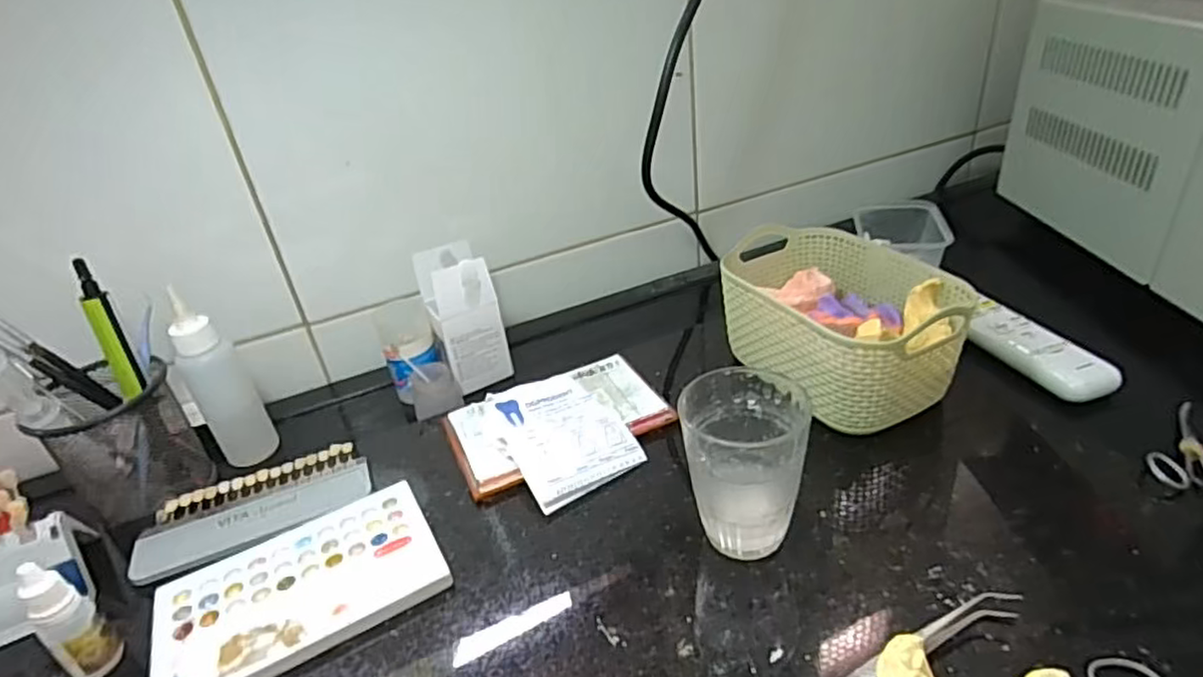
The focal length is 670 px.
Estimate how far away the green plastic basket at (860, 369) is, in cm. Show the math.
Edge pixels: (722, 301), (978, 301)
Real size: about 19.2 cm
Size in pixels = 978 - 722 = 256 px
Depth = focal length * real size / size in pixels = 670 * 19.2 / 256 = 50.2 cm
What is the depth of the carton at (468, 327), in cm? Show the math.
Edge pixels: (439, 246), (491, 386)
Real size: about 12.8 cm
Size in pixels = sqrt((491 - 439)^2 + (386 - 246)^2) = 149 px
Depth = focal length * real size / size in pixels = 670 * 12.8 / 149 = 57.6 cm
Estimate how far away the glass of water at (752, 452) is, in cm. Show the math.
Edge pixels: (744, 367), (744, 561)
Real size: about 11.0 cm
Size in pixels = 561 - 367 = 194 px
Depth = focal length * real size / size in pixels = 670 * 11.0 / 194 = 38.0 cm
